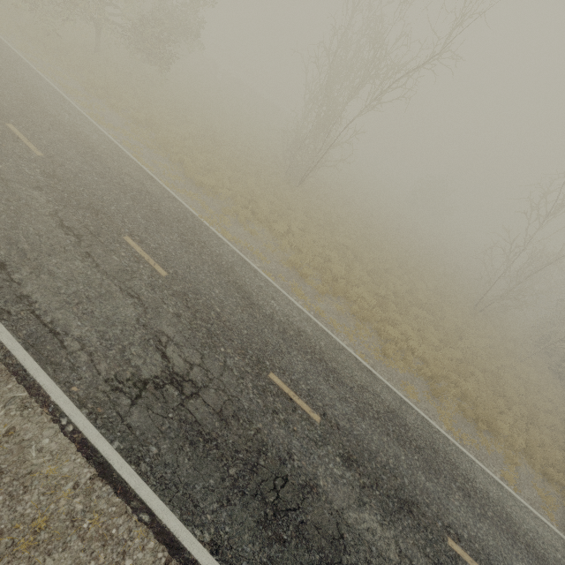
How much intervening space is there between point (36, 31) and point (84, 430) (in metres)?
22.6

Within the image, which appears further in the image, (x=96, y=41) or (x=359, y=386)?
(x=96, y=41)

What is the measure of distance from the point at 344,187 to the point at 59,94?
25.4m

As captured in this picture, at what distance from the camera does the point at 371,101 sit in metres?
15.5

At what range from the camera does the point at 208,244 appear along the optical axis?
34.3 feet

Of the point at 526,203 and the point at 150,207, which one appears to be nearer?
the point at 150,207

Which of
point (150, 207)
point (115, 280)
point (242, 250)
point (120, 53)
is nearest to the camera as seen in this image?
point (115, 280)

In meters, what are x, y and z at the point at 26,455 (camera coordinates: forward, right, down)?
(4.42, -4.00, 2.70)

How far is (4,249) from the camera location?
6332mm

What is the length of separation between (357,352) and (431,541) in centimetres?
541

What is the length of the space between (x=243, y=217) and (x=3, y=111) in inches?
350

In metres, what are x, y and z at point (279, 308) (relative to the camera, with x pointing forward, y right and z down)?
(9.96, -0.11, 0.92)

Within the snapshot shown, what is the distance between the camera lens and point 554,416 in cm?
1584

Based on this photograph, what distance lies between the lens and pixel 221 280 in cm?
934

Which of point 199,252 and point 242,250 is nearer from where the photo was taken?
point 199,252

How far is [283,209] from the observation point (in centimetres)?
1700

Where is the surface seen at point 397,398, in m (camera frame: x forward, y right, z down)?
(9.92, 4.05, 4.08)

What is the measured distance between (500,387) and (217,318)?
15787 mm

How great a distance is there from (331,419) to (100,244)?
7895 mm

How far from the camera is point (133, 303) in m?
7.01

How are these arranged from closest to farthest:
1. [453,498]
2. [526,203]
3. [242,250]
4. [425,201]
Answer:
1. [453,498]
2. [242,250]
3. [425,201]
4. [526,203]

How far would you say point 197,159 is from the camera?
1566 cm
